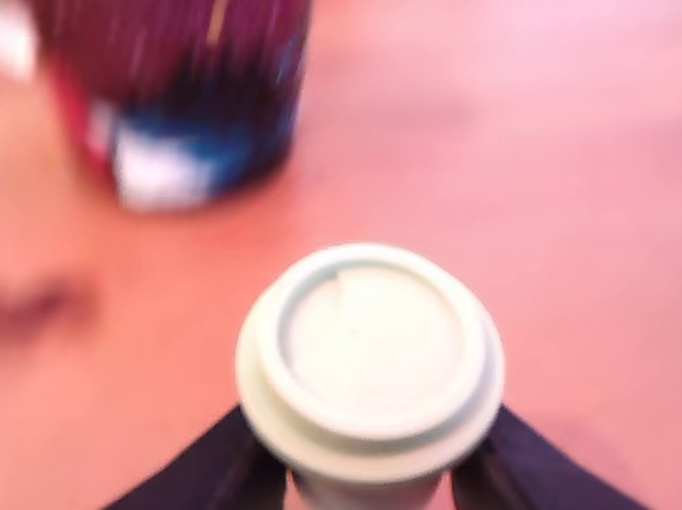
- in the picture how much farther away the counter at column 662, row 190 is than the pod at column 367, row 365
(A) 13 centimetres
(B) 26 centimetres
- A
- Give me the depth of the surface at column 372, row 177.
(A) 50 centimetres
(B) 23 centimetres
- B
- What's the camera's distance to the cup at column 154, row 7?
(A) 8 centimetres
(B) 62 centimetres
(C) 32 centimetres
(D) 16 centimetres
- D
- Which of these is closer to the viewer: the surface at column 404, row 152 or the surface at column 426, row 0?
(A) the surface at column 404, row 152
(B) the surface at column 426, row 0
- A
